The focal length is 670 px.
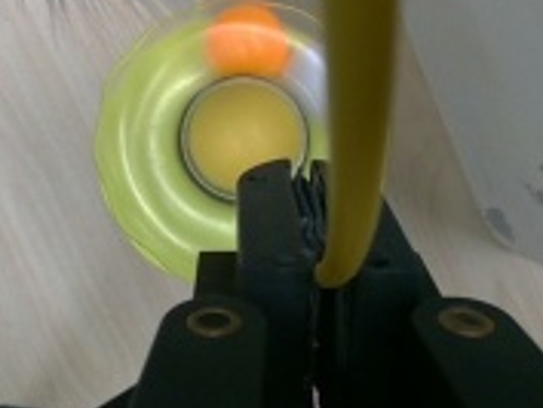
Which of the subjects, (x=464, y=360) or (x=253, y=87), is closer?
(x=464, y=360)

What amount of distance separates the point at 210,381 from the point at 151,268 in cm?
26.3

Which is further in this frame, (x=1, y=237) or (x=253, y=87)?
(x=1, y=237)

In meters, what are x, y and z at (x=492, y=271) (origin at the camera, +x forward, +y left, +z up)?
(0.343, -0.111, -0.034)

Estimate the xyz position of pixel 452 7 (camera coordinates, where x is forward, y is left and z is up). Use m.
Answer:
(0.254, -0.069, 0.075)

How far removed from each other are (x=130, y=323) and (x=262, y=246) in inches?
9.89

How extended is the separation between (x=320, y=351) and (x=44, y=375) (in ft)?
0.89

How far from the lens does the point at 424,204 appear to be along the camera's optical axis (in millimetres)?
333

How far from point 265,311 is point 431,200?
0.856 feet

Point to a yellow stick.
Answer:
[354,38]

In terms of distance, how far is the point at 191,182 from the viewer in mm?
178

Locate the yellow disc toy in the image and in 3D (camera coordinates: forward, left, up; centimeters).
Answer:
(207, 151), at (17.7, 1.7, 1.4)

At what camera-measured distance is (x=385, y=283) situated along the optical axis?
0.269 ft

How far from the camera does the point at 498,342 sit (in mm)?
71

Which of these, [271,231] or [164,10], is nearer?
[271,231]

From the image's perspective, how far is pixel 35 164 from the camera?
1.013 feet

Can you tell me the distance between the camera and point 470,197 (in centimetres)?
33.6

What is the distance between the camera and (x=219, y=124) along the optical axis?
0.18 m

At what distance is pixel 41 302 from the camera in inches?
12.56
